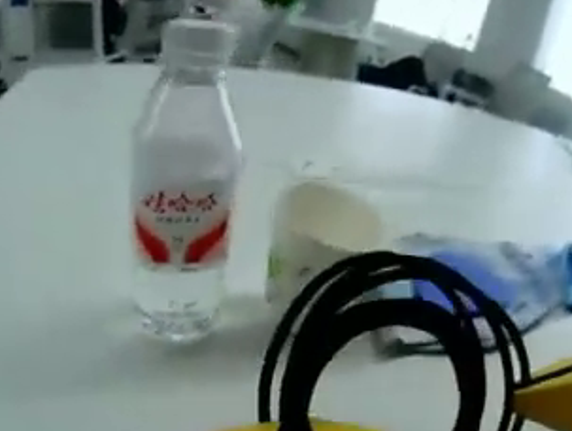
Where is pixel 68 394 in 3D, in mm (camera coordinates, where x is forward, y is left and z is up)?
(181, 120, -96)

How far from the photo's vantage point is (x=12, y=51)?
1921 mm

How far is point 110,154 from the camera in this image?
0.433 meters

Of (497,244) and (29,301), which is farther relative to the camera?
(497,244)

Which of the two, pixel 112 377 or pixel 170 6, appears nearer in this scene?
pixel 112 377

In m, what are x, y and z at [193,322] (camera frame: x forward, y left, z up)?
(0.224, 0.054, -0.062)

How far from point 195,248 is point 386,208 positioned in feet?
0.963

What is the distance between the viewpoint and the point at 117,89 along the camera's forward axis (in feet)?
2.154

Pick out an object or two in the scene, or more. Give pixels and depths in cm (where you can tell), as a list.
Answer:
- paper cup (321, 227)
- clear water bottle (182, 212)
- coiled black cable (297, 360)
- blue plastic packet (501, 280): 34.0 cm

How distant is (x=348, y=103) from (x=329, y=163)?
364mm

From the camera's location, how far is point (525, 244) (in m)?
0.444

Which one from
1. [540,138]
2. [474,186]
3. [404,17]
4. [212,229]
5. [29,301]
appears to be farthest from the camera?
[404,17]

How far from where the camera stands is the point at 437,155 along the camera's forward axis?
2.142 feet

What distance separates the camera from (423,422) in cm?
20.9

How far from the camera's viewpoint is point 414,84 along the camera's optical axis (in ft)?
8.122

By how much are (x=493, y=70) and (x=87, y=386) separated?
3328 mm

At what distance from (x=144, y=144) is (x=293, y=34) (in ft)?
10.461

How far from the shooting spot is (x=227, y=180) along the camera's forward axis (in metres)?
0.185
